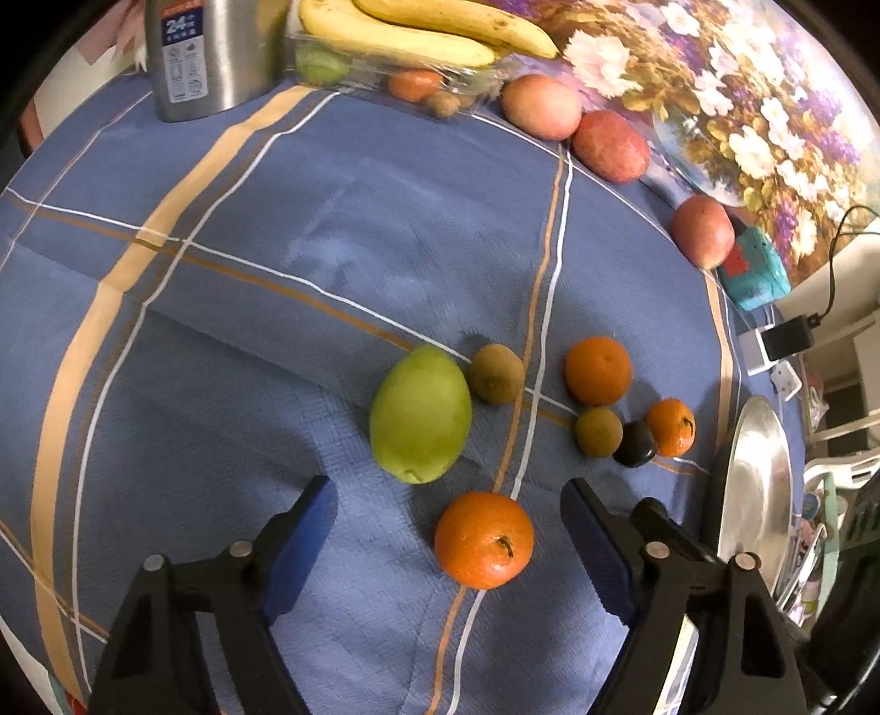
(1) Tell me the width of the green mango in the real world. Give it in centimeters. Reply in plain English.
Solution: Around 3.7 centimetres across.
(2) Estimate how far from the lens the dark plum is. Give it in centimeters. Reply in plain English.
Solution: Looks like 16.3 centimetres.
(3) How far off is the orange from whoever took this picture? Give it in centimeters. Reply in plain English.
Solution: Close to 11.0 centimetres.
(4) Could you tell me how far apart the green mango seen at (x=420, y=413) and the orange seen at (x=484, y=539) really are? Give it in centimeters. Reply in plain English.
Solution: Around 5.1 centimetres, point to point.
